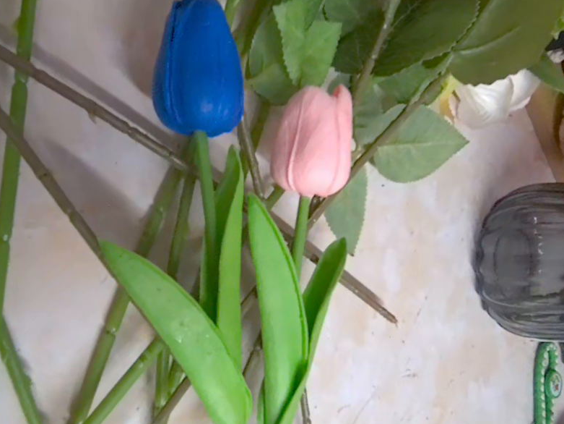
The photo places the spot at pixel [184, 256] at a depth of 20.9 cm.
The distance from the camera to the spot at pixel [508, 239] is 35.3 cm.
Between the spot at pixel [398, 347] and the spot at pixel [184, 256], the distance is 16.3 cm.
